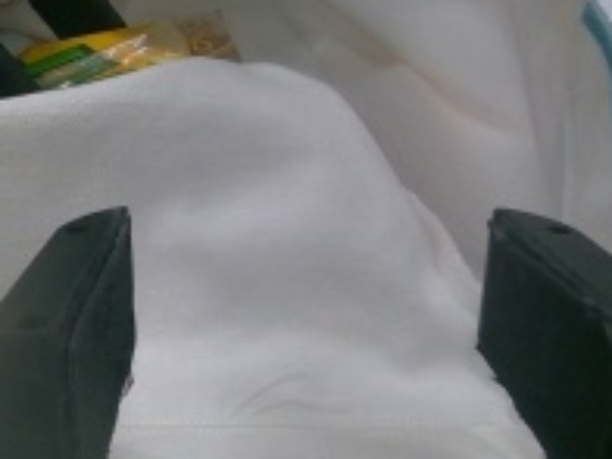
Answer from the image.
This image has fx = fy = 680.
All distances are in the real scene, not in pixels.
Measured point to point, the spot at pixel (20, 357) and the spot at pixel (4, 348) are 2 millimetres apart.
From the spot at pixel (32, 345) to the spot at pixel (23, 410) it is 7 millimetres.
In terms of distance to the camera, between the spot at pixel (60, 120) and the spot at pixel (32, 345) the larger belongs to the spot at pixel (60, 120).
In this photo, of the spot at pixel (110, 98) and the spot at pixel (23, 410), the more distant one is the spot at pixel (110, 98).
